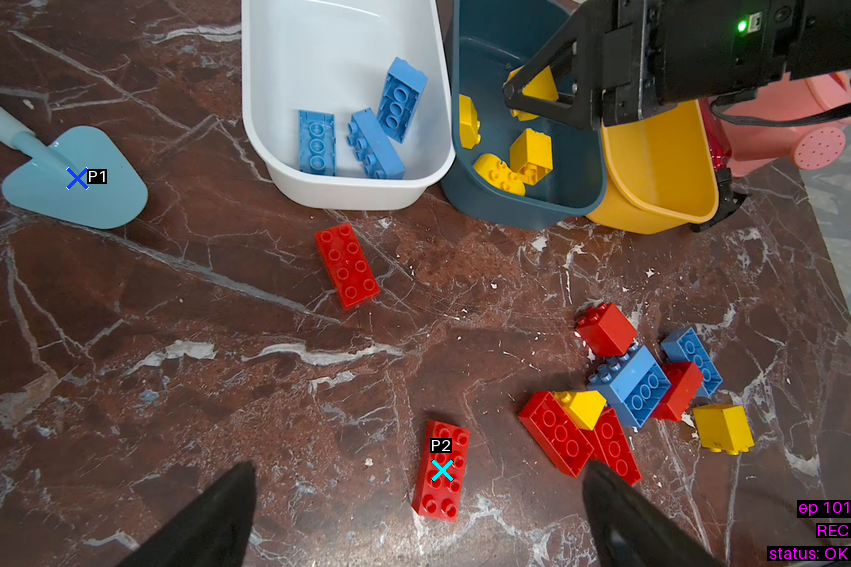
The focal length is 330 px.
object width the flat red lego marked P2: 3.6 cm
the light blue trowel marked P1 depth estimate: 24.5 cm
